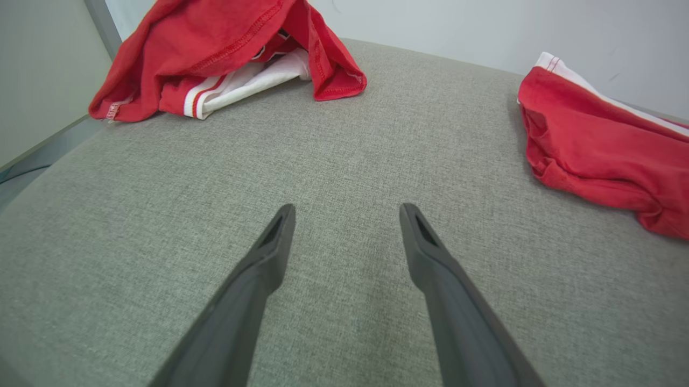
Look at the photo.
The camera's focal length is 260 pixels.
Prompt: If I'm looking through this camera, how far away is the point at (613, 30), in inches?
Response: 17

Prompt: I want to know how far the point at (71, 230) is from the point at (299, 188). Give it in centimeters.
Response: 14

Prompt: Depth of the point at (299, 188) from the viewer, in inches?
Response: 7

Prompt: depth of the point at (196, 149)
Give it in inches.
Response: 7

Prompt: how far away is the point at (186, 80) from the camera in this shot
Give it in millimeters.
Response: 208

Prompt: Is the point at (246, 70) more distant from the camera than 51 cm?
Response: Nope.

